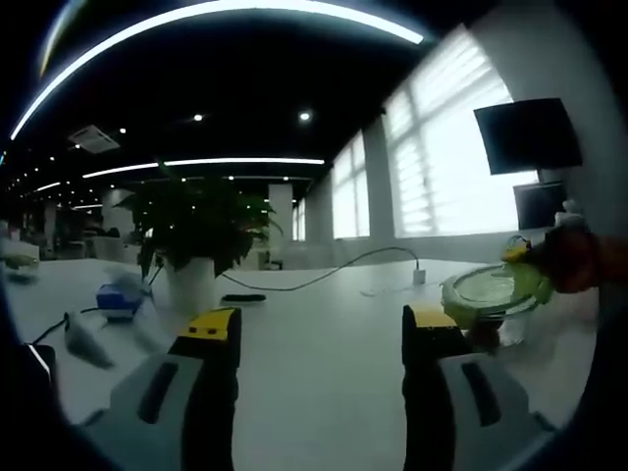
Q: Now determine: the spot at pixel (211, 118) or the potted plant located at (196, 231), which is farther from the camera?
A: Farther: the spot at pixel (211, 118)
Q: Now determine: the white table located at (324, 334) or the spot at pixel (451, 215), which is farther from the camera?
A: Farther: the spot at pixel (451, 215)
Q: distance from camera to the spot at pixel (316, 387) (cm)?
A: I'd say 17.3 centimetres.
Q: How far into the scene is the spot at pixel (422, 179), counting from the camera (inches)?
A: Its depth is about 74.7 inches.
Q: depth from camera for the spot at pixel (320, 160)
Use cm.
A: 434.0 centimetres, roughly.
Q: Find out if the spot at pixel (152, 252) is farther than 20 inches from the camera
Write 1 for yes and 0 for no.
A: 0
